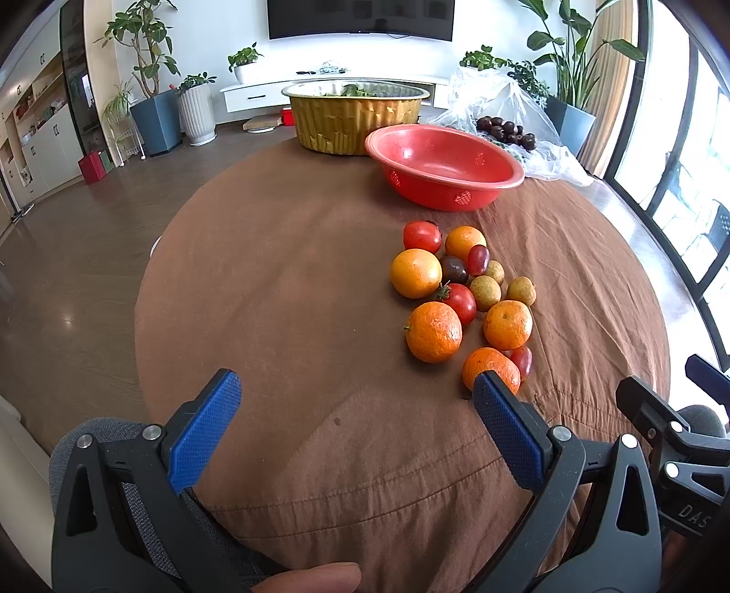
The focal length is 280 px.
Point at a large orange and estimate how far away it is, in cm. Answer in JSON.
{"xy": [434, 326], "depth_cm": 16.7}
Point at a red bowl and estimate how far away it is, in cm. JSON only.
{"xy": [447, 169], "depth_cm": 36.9}
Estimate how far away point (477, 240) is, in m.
0.224
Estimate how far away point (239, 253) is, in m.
0.255
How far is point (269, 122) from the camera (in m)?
1.813
